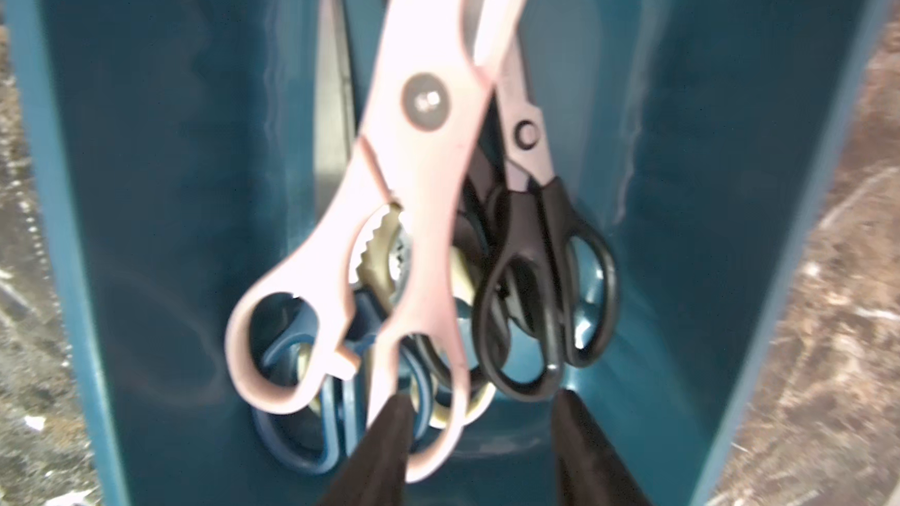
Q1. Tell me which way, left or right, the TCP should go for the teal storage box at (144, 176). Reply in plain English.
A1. Horizontally, the teal storage box at (144, 176) is offset from the gripper to the left.

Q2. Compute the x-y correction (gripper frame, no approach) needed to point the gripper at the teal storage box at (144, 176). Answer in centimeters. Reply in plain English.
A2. To line the gripper up with the teal storage box at (144, 176) in its own frame, it should move 7.7 centimeters left and 6.0 centimeters up.

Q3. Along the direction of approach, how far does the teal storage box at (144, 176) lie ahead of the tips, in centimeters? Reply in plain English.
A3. The fingertips would draw even with the teal storage box at (144, 176) after a forward move of 1.2 centimeters.

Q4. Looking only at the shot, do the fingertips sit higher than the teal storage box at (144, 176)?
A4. No.

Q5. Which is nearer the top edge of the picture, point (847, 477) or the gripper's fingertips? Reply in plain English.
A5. The gripper's fingertips are closer to the top edge than point (847, 477).

